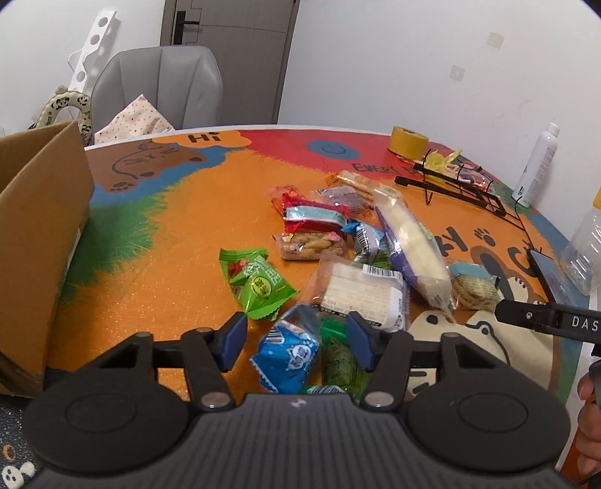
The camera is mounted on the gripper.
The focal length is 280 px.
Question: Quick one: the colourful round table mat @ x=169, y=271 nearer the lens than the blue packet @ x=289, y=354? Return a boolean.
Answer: False

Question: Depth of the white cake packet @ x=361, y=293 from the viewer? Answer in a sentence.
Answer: Measured from the camera, the white cake packet @ x=361, y=293 is 17.8 cm away.

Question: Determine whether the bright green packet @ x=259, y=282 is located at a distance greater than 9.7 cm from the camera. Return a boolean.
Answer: True

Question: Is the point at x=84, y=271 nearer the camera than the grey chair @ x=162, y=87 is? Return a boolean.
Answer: True

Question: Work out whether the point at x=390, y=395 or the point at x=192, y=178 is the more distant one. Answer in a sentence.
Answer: Of the two, the point at x=390, y=395 and the point at x=192, y=178, the farther is the point at x=192, y=178.

